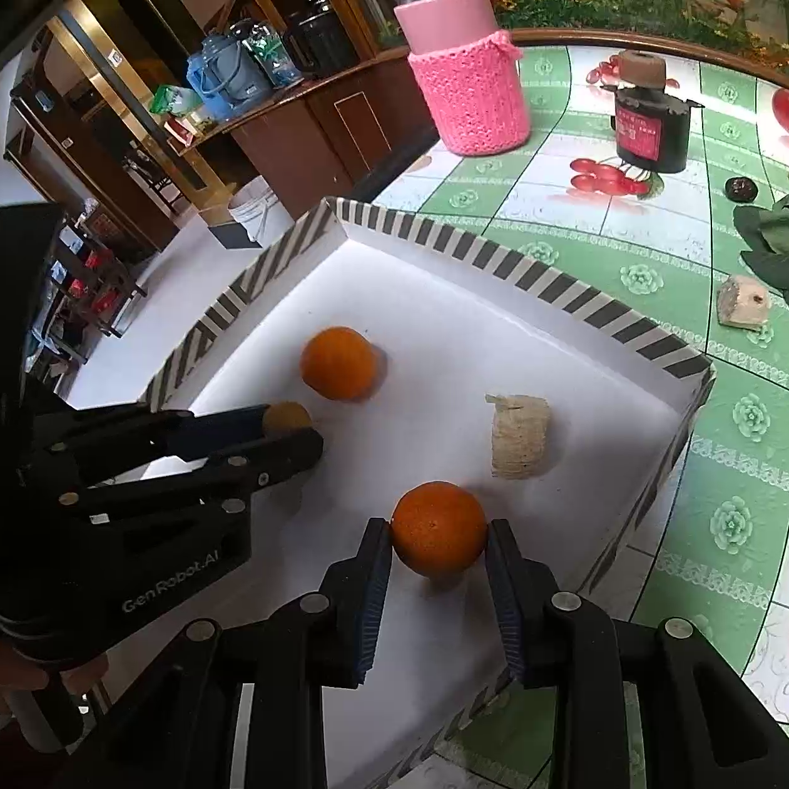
toward the beige chunk seen at column 522, row 416, the camera-relative depth direction for the pink knit-covered jar seen at column 470, row 108: closer
versus the pink knit-covered jar seen at column 470, row 108, the orange seen at column 439, row 524 in camera depth: closer
For horizontal centring in the image, the beige chunk seen at column 522, row 416 has to move to the left.
